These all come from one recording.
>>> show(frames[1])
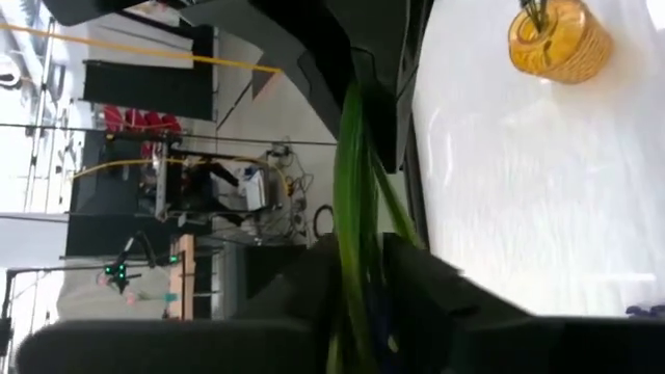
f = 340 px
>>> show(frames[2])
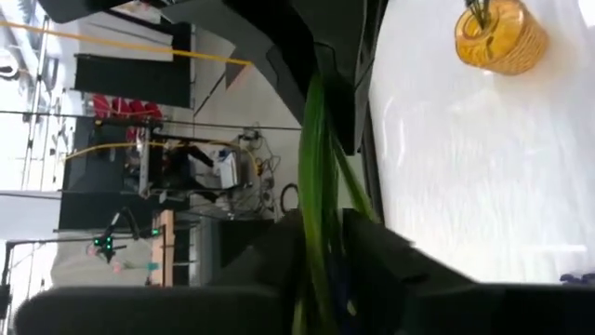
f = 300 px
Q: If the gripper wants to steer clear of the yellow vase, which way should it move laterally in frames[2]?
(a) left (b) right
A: a
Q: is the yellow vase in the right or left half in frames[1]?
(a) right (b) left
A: a
